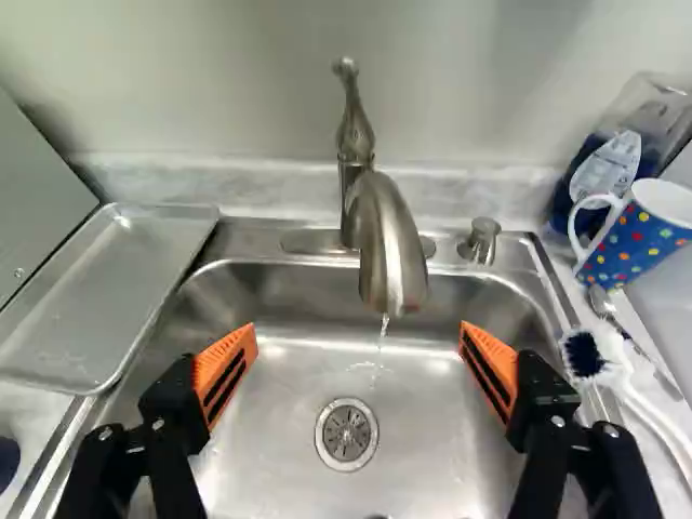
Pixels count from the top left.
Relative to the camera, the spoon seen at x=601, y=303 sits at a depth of 350 millimeters.
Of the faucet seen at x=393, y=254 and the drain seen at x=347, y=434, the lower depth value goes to the faucet.
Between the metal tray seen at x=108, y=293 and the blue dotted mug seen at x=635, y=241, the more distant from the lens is the metal tray.
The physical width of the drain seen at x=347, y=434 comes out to 112 millimeters.
